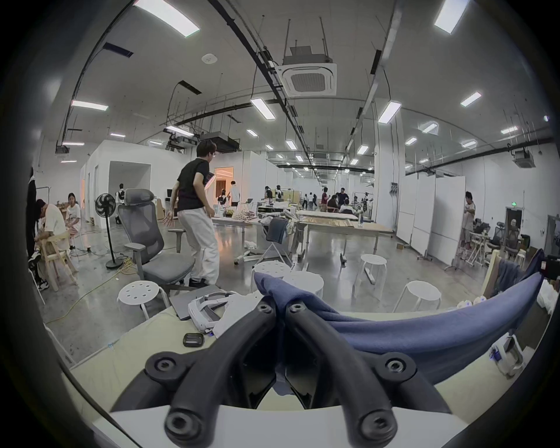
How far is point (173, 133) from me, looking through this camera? Depth: 5.26 metres.
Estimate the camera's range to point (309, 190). Roughly 7.16 metres from the viewpoint.
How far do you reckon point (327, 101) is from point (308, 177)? Close to 3.39 metres.
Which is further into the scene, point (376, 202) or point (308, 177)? Point (308, 177), by depth.
